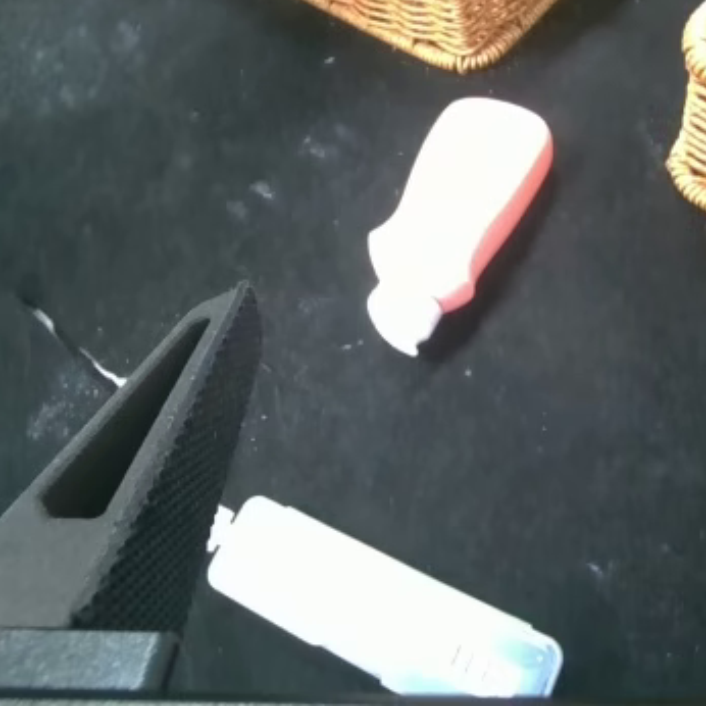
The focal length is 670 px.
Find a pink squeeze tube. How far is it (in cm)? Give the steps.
Pixel: (484, 154)
Endpoints: (381, 335), (515, 106)
Size in the image = √((515 - 381)² + (335 - 106)²) = 265 px
Physical size ≈ 11.4 cm
Distance from the camera = focal length · physical size / size in the image = 670 · 11.4 / 265 = 28.8 cm
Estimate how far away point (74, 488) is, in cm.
8.5
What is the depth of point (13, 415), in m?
0.303
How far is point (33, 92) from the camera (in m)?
0.406
